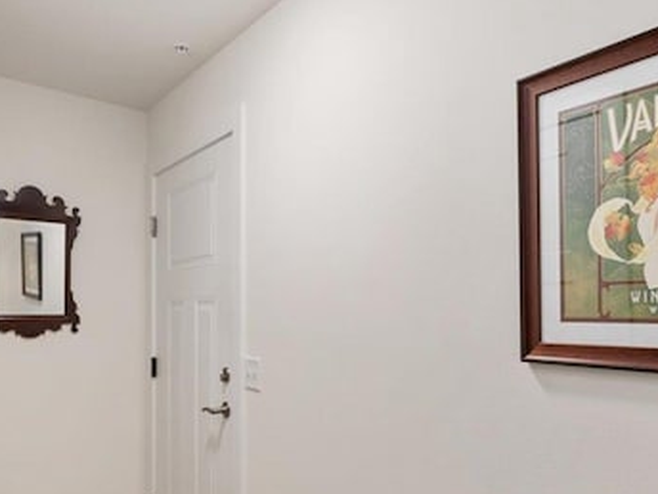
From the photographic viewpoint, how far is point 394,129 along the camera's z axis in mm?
1628

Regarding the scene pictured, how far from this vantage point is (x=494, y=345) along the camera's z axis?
4.17 ft

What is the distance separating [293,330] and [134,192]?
174cm

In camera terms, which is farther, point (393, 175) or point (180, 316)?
point (180, 316)

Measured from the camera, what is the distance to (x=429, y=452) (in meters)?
1.41

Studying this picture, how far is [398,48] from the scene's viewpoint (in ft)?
5.38

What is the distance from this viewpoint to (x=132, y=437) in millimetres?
3190

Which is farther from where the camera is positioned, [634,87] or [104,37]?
[104,37]

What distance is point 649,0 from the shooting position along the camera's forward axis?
1.05 meters

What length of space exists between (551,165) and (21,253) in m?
2.68

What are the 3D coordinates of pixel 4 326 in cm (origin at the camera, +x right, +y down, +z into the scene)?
(-155, 40, 290)

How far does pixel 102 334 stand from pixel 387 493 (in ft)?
7.02

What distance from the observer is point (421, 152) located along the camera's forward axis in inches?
60.2

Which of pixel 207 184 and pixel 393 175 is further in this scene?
pixel 207 184

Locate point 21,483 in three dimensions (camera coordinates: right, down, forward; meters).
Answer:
(-1.50, 1.18, 2.86)

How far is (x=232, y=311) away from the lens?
241 centimetres

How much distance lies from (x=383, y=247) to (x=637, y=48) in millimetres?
812

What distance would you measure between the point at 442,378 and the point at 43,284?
2369 mm

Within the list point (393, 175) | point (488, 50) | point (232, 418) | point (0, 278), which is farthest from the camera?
point (0, 278)

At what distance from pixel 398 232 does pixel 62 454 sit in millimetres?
2370

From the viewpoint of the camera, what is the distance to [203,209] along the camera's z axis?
2744 millimetres

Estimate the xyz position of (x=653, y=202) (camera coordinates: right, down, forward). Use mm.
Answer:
(592, -81, 993)

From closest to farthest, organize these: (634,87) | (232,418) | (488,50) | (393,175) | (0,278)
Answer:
1. (634,87)
2. (488,50)
3. (393,175)
4. (232,418)
5. (0,278)
